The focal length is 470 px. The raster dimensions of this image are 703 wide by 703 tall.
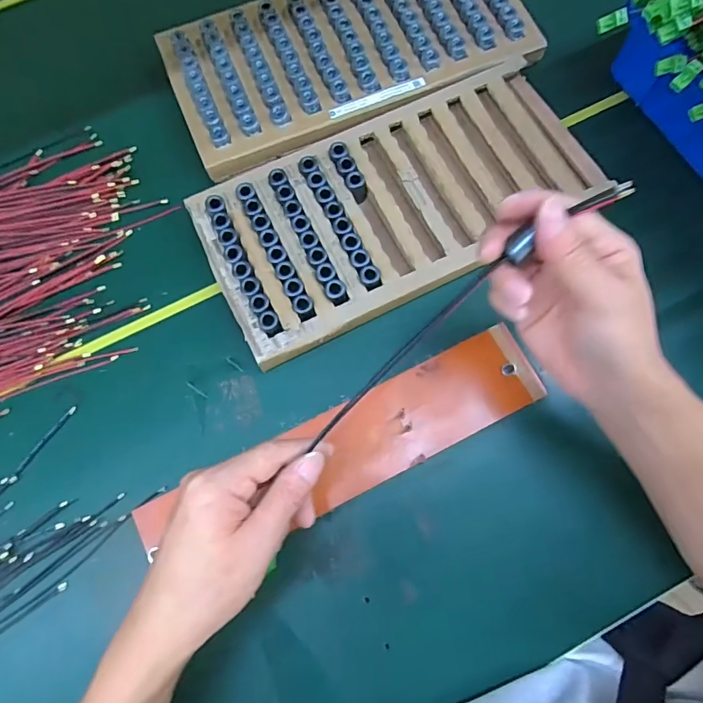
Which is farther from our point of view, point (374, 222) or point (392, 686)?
point (374, 222)

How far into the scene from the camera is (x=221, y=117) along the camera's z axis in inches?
17.89

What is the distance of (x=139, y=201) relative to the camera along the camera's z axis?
463 mm

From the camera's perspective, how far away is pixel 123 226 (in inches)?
17.90

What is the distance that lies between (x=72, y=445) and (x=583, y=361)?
0.406 meters

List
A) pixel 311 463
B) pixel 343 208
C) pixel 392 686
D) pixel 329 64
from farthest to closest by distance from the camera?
1. pixel 329 64
2. pixel 343 208
3. pixel 392 686
4. pixel 311 463

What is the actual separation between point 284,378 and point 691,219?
1.318 ft

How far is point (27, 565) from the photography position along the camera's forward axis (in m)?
0.375

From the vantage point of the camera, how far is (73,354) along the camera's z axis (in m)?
0.420

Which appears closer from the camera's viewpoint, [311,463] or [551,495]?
[311,463]

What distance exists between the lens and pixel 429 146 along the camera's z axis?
17.49 inches

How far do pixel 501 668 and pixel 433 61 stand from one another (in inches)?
21.25

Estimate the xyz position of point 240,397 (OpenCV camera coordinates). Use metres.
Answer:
(-0.097, 0.040, 0.407)

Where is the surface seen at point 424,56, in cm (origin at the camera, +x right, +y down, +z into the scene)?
(7.3, -29.3, 46.5)

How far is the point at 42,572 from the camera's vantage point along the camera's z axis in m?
0.376

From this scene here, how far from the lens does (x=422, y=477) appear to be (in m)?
0.381

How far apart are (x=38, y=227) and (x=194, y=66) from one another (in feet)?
0.721

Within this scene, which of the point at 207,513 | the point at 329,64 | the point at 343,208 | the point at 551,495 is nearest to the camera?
the point at 207,513

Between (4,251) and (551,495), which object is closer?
(551,495)

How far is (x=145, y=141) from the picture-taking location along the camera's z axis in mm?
481

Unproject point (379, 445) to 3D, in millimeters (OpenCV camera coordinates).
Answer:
(23, 78, 387)

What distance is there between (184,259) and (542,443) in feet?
1.198

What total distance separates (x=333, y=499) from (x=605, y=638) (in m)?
0.228
